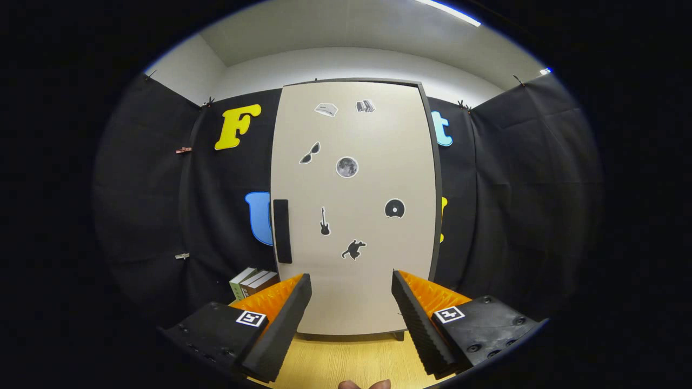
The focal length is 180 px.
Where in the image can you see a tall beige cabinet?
(354, 210)

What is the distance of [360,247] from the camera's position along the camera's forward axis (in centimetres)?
28.9

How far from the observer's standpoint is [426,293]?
97 millimetres

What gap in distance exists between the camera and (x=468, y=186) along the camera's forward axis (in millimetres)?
735

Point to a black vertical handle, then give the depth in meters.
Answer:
[281, 230], 0.280 meters

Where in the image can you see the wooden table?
(346,359)

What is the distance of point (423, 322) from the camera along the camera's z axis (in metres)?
0.065
